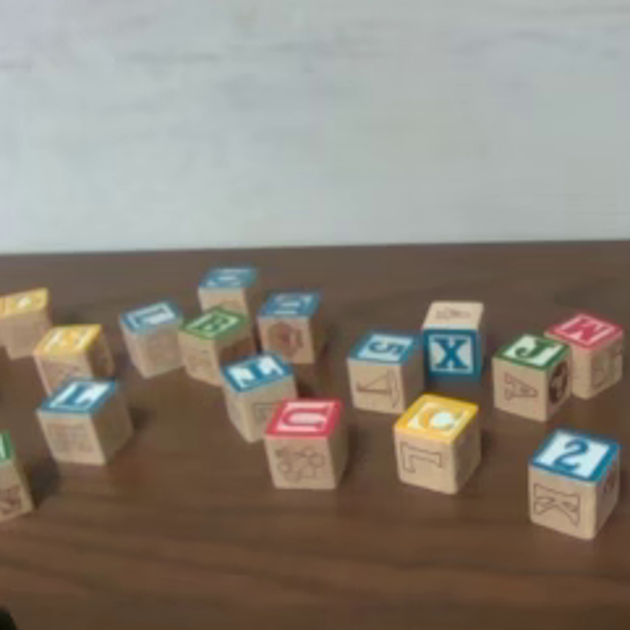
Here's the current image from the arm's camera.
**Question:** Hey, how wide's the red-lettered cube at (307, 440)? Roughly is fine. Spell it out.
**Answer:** Three centimetres

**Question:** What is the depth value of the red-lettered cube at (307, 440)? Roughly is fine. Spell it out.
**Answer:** Thirty-seven centimetres

